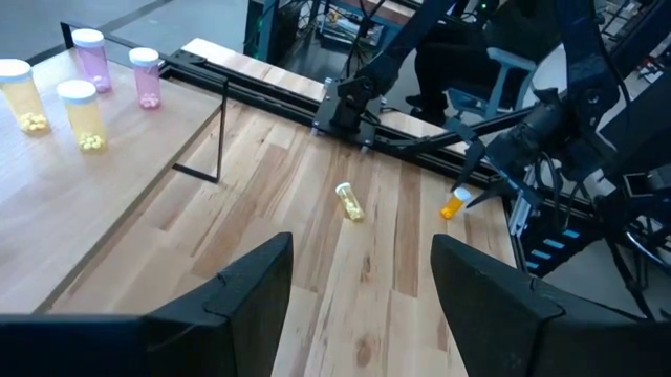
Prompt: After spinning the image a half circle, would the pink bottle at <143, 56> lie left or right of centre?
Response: right

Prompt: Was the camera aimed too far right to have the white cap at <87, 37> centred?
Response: yes

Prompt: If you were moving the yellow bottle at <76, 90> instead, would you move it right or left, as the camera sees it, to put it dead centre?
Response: right

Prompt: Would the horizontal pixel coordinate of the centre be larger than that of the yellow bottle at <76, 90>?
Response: yes

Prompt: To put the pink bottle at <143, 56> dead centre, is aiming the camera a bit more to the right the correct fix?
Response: no

